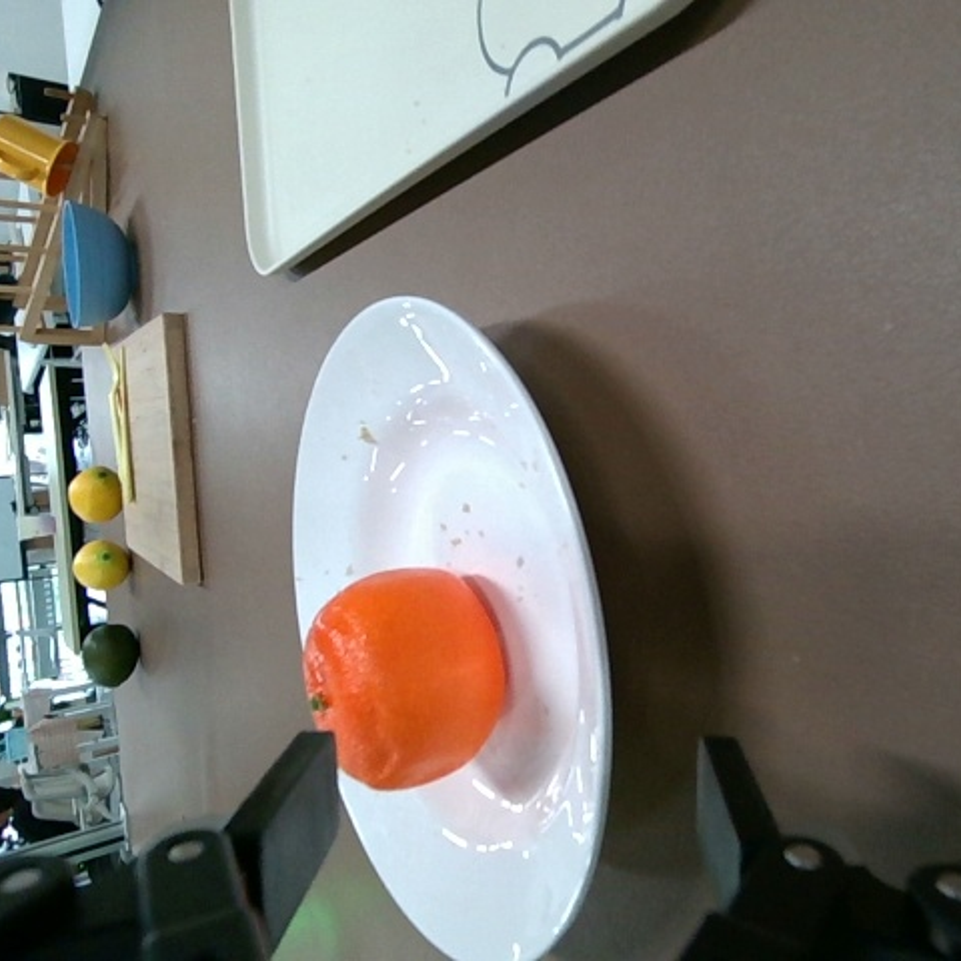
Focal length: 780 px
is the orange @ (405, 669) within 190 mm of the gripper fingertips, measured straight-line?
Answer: yes
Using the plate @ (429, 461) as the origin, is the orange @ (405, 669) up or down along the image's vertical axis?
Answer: down
